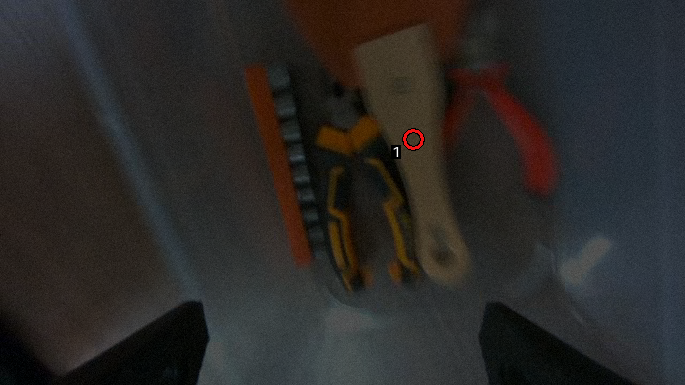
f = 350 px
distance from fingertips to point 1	11.4 cm
